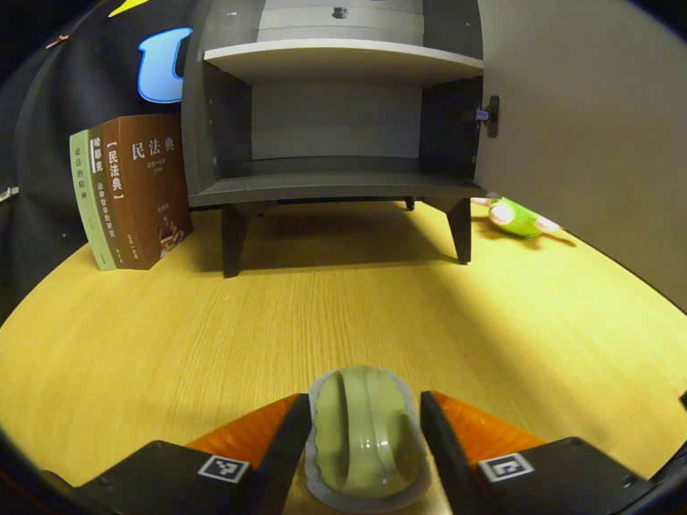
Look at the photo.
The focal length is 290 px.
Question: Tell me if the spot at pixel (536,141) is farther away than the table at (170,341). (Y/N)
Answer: N

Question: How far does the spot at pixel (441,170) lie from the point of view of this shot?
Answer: Looks like 39.5 centimetres.

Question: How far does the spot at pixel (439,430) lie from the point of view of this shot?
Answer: Maybe 9.5 centimetres.

